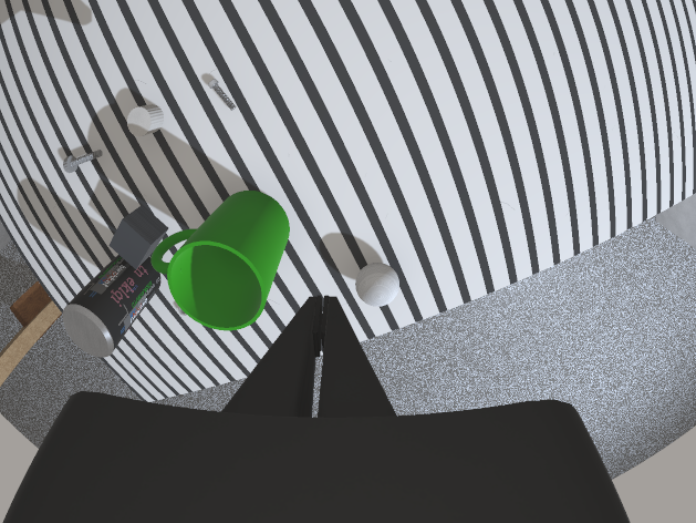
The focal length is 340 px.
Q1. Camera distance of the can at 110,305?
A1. Estimated at 264 mm.

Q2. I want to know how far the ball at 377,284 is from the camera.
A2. Roughly 317 mm.

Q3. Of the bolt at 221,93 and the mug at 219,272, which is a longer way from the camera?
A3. Farther: the mug

